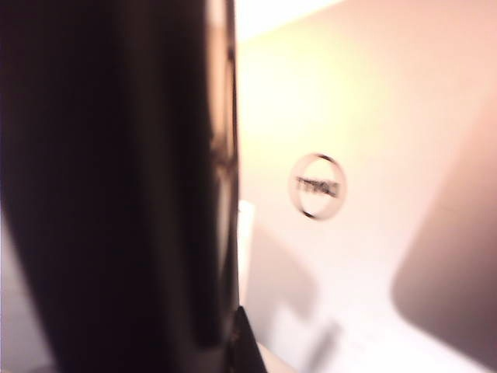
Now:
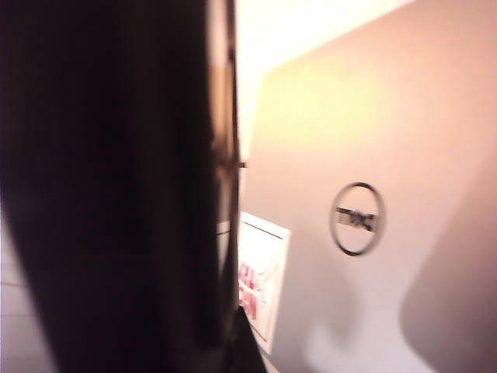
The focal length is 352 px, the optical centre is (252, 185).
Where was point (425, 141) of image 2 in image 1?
[380, 114]
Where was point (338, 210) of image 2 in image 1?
[298, 179]
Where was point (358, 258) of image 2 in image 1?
[322, 223]
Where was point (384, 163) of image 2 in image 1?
[343, 136]
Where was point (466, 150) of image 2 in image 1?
[417, 121]
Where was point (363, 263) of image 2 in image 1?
[327, 226]
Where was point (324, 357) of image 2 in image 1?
[293, 316]
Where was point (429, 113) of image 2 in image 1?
[383, 90]
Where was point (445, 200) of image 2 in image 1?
[400, 164]
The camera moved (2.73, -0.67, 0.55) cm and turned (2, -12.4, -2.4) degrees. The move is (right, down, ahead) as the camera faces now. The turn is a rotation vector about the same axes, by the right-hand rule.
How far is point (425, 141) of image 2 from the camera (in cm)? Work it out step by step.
Match in image 1: (380, 114)
Lens distortion: small
With the camera's turn undone = (380, 114) rotated by (-2, 12.4, 2.4) degrees = (477, 127)
Shift in x = 477 − 425 = 52 px
Pixels from centre = 477 − 252 = 225 px
Depth = (focal length × move right − pixels from centre × move ahead) ÷ shift = (352 × 2.73 − 225 × 0.55) ÷ 52 = (960.96 − 123.75) ÷ 52 = 837.21 ÷ 52 = 16.1 cm
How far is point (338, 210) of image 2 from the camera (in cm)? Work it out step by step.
Match in image 1: (298, 179)
Lens distortion: small
With the camera's turn undone = (298, 179) rotated by (-2, 12.4, 2.4) degrees = (379, 195)
Shift in x = 379 − 338 = 41 px
Pixels from centre = 379 − 252 = 127 px
Depth = (focal length × move right − pixels from centre × move ahead) ÷ shift = (352 × 2.73 − 127 × 0.55) ÷ 41 = (960.96 − 69.85) ÷ 41 = 891.11 ÷ 41 = 21.7 cm
